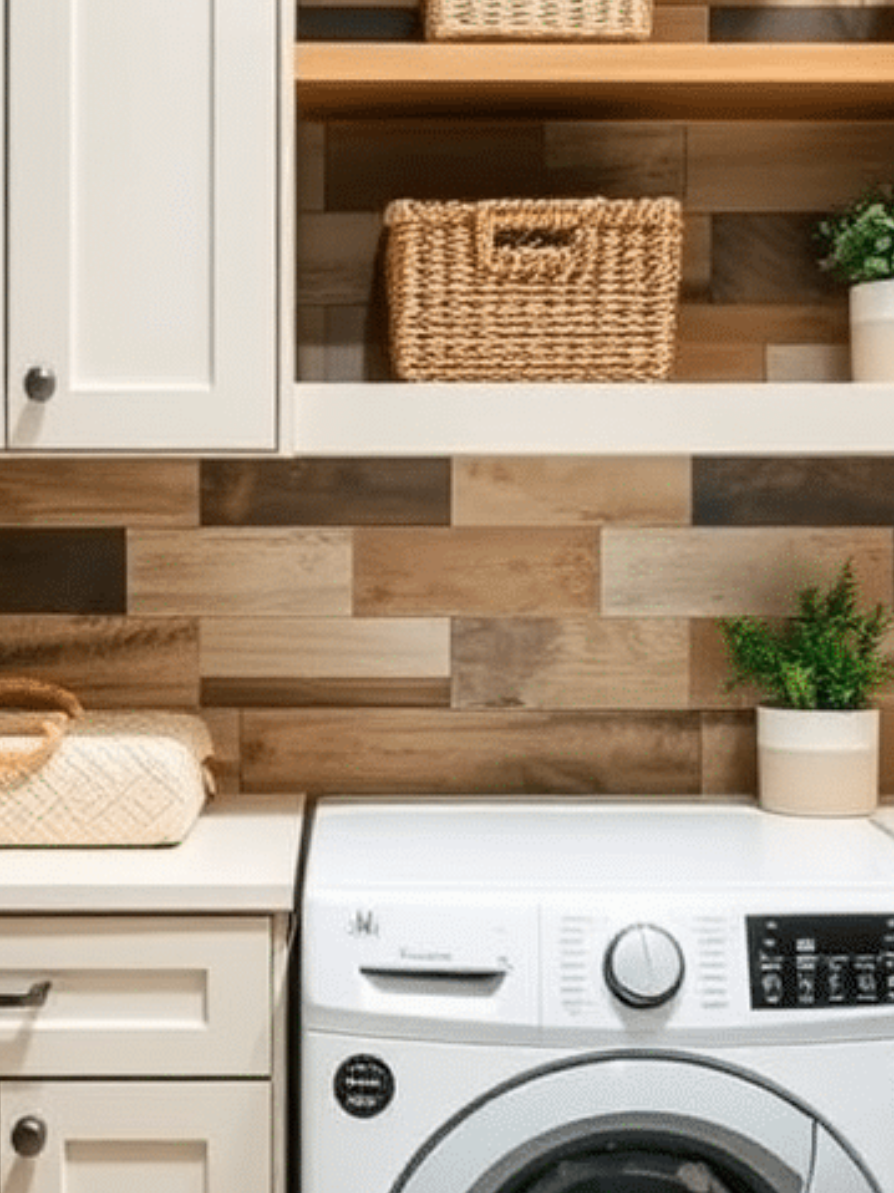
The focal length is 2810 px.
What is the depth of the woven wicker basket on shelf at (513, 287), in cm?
309.0
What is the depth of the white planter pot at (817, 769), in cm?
322.3
